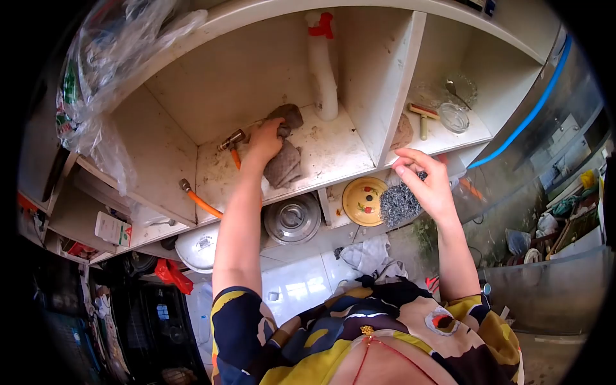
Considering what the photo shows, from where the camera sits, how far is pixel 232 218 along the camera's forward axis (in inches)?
12.23

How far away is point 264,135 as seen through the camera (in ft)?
1.278

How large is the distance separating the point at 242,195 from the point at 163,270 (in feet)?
2.053

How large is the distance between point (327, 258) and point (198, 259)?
100.0 cm

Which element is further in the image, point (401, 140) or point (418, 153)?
point (401, 140)

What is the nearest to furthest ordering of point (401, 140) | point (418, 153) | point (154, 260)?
point (418, 153) < point (401, 140) < point (154, 260)

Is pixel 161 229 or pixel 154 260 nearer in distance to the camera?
pixel 161 229

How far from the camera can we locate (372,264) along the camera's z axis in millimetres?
1193

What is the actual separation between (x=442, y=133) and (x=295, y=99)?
43.0 cm

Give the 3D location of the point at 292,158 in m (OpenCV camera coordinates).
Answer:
(-0.058, -0.094, 0.427)

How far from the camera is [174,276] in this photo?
601mm

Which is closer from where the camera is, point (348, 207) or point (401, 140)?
point (401, 140)

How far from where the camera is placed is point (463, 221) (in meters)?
1.240

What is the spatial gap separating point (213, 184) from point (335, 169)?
31.7cm

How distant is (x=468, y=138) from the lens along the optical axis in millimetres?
441

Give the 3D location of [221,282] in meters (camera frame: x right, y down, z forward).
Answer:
(-0.149, 0.124, 0.256)

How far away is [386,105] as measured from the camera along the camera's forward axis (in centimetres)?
28.0

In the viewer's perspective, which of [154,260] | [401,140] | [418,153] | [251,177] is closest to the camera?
[418,153]

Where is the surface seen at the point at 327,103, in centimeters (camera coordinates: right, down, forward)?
(2.2, -23.6, 43.8)

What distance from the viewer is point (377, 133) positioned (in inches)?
14.17

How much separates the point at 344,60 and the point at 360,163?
0.835ft

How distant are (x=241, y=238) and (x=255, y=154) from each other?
16.4 centimetres

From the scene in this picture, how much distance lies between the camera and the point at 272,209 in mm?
697
